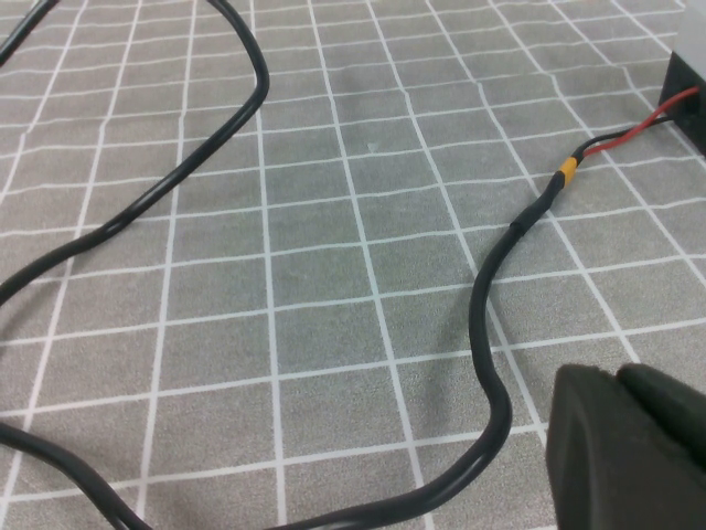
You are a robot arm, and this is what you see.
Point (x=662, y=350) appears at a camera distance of 27 cm.
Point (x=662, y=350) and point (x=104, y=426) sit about 22 cm from each other.
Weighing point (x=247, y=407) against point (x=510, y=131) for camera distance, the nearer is point (x=247, y=407).
